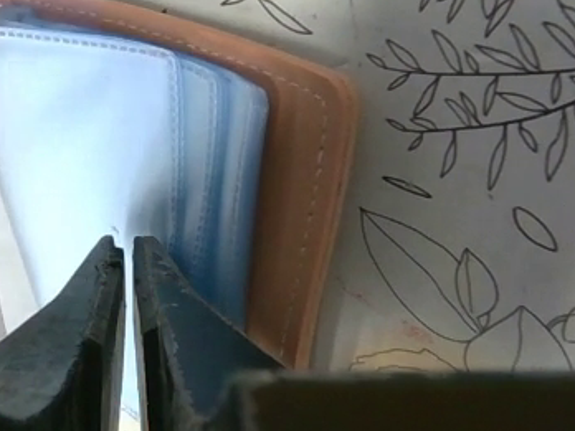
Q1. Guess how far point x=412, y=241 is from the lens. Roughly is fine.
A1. 12 cm

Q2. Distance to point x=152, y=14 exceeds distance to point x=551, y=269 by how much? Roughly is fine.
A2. 2 cm

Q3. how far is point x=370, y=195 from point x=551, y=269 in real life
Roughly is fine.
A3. 3 cm

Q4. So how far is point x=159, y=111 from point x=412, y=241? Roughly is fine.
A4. 5 cm

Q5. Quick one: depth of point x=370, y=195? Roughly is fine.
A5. 12 cm

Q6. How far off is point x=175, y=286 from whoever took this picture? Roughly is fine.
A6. 11 cm

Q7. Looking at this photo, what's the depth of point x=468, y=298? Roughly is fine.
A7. 12 cm

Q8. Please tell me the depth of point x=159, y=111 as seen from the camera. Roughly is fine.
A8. 13 cm

